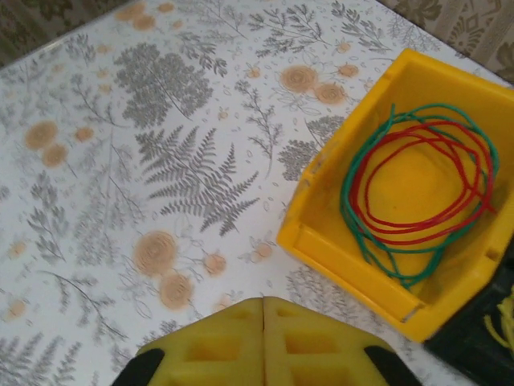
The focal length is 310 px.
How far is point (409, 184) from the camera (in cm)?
27.7
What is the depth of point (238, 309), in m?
0.08
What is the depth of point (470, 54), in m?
0.33
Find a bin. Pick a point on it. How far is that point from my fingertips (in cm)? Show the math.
Where the fingertips would meet: at (263, 312), depth ≈ 9.3 cm
Bin: at (336, 250), depth ≈ 22.0 cm
Forward = object depth − fingertip depth = 22.0 − 9.3 = 12.7 cm
Right of the fingertips ≈ 5.3 cm
Down from the fingertips ≈ 0.5 cm
Distance = √(forward² + right² + down²) = √(12.7² + 5.3² + 0.5²) = 13.8 cm
